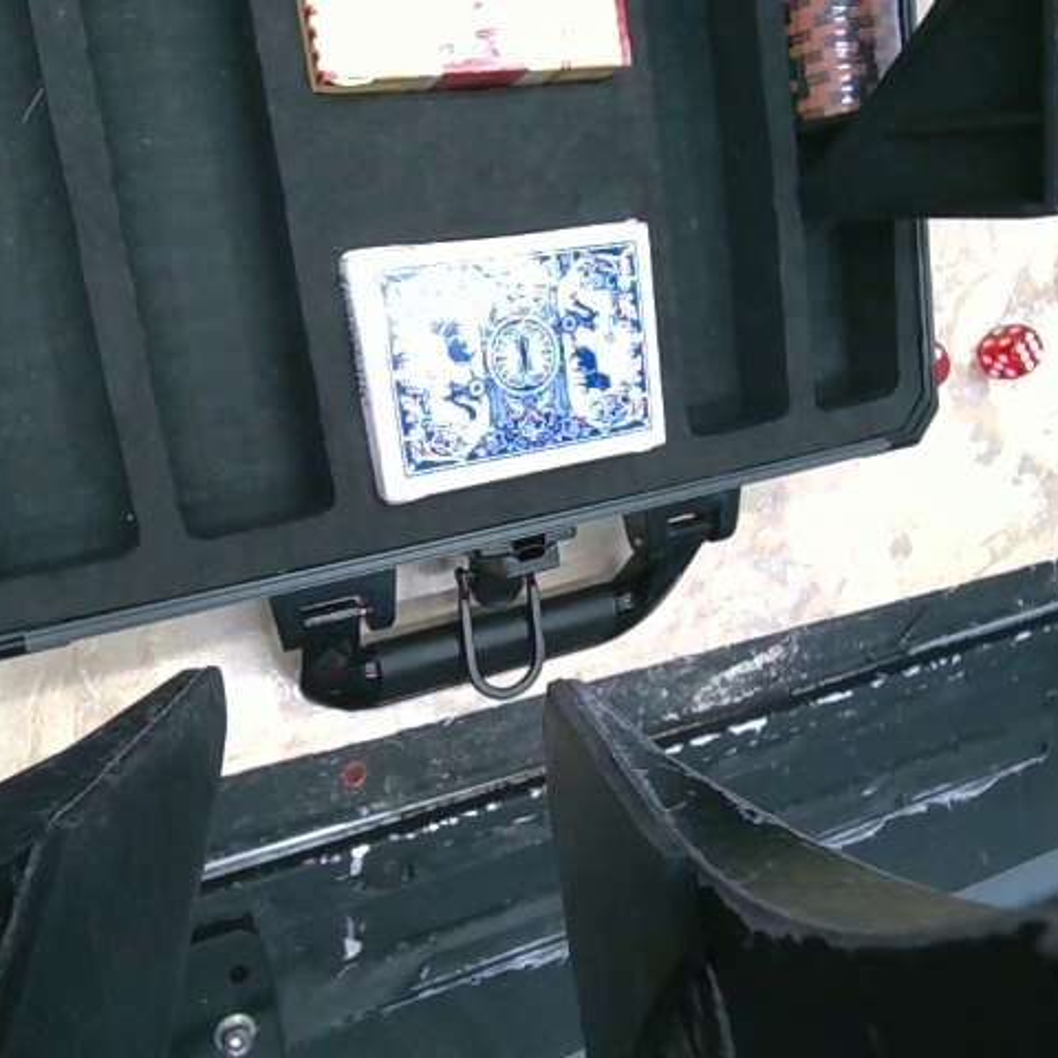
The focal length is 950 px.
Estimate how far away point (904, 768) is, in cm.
42.0
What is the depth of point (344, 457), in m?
0.257
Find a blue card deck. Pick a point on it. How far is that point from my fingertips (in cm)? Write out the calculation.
Where the fingertips would meet: at (384, 691), depth: about 14.8 cm
Blue card deck: at (505, 336), depth: about 26.4 cm
Forward = object depth - fingertip depth = 26.4 - 14.8 = 11.6 cm
Right of the fingertips: about 2.8 cm
Down from the fingertips: about -7.9 cm
Distance = sqrt(forward^2 + right^2 + down^2) = sqrt(11.6^2 + 2.8^2 + (-7.9)^2) = 14.3 cm
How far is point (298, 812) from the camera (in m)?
0.326
